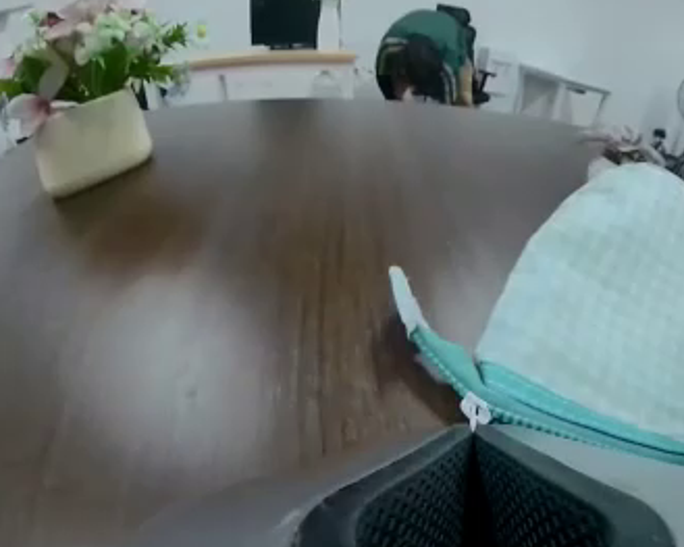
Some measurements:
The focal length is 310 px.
the spot at x=595, y=233 distance from the spot at x=260, y=148 (centimeters)	32.1
the spot at x=377, y=184 depth from viewpoint (centimeters)	26.4
direct distance the spot at x=260, y=302–the spot at x=668, y=250 (centimeters)	22.8
distant one of the spot at x=570, y=400, the spot at x=393, y=344	spot at x=393, y=344
the spot at x=393, y=344 to the spot at x=377, y=184 straight line (centimeters)	16.3
the spot at x=260, y=302 or the spot at x=260, y=148 in front	spot at x=260, y=302
camera-to-spot at x=668, y=250 distance (centimeters)	11.2
